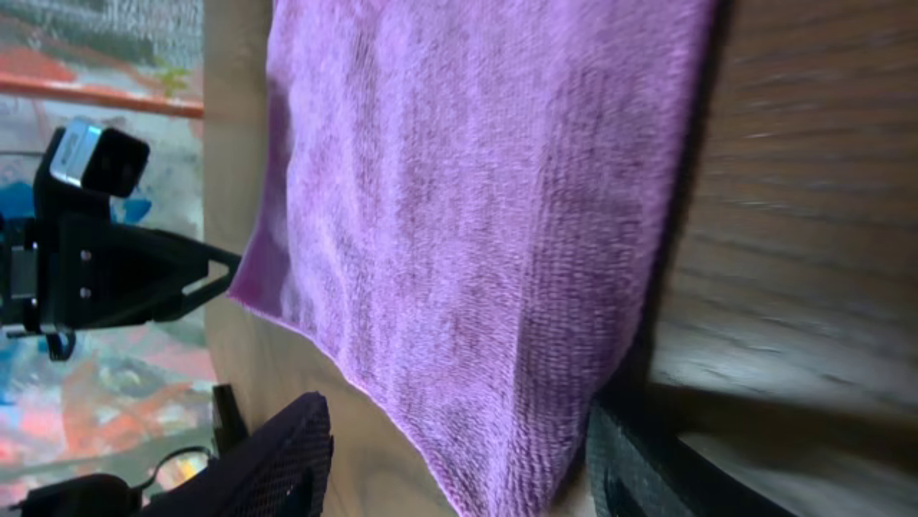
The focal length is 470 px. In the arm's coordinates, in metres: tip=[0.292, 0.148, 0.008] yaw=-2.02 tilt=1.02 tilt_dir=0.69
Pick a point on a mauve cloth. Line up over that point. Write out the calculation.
Mauve cloth: at (479, 117)
Going straight down, the gripper lands at: (518, 409)
Error right in the picture ≈ -0.024 m
Error up in the picture ≈ 0.070 m
Picture right, in the arm's axes = (cos(yaw), sin(yaw)) = (cos(-2.02), sin(-2.02)) = (-0.434, -0.901)
Picture up, in the arm's axes = (-sin(yaw), cos(yaw)) = (0.901, -0.434)
Move = error right × picture right + error up × picture up = -0.024 × (-0.434, -0.901) + 0.070 × (0.901, -0.434) = (0.073, -0.009) m
New position = tip + move = (0.292, 0.148) + (0.073, -0.009) = (0.365, 0.139) m
Distance to move = √(0.073² + (-0.009)²) = 0.074 m
Lined up before the move (within 0.02 m)? 0.074 ≥ 0.02, so no
